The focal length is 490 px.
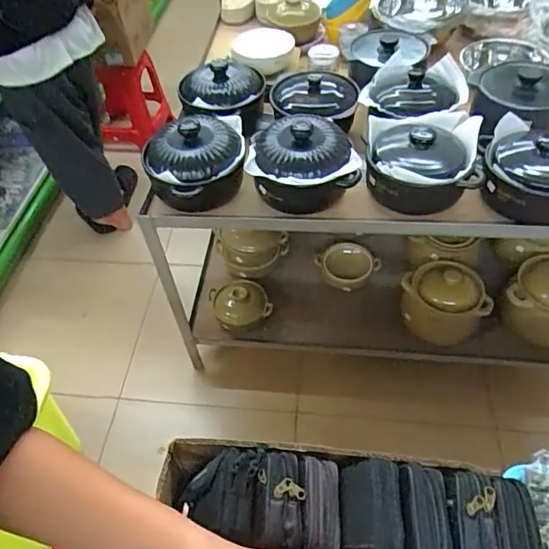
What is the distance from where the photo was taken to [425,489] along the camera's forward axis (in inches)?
21.62

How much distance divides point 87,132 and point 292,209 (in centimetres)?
101.8

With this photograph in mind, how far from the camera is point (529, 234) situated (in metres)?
1.091

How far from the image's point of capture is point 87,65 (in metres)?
1.562

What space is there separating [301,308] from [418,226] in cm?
64.5

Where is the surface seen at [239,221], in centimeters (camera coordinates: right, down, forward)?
(-8.2, -12.3, 112.0)

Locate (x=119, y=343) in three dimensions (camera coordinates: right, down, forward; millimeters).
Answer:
(-627, 279, 1948)

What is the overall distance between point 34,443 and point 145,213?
771mm

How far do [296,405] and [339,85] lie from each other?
102.0cm

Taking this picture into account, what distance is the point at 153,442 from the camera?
167.2 cm

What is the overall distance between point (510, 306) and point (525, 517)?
1021 millimetres

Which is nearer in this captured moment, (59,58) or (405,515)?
(405,515)

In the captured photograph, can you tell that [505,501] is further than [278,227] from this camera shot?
No

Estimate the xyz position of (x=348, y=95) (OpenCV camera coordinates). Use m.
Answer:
(0.193, -0.468, 1.270)

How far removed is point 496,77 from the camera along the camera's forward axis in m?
1.290

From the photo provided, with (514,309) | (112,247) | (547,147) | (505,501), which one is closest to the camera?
(505,501)

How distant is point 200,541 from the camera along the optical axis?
0.448 metres

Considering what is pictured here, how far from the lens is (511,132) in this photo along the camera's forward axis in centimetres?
112.6

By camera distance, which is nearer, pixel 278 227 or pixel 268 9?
pixel 278 227

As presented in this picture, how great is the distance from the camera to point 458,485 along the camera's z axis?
1.789 feet

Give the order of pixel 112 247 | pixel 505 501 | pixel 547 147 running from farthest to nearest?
pixel 112 247 → pixel 547 147 → pixel 505 501

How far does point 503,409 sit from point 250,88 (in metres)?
1.261

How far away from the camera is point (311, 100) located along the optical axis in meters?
1.216
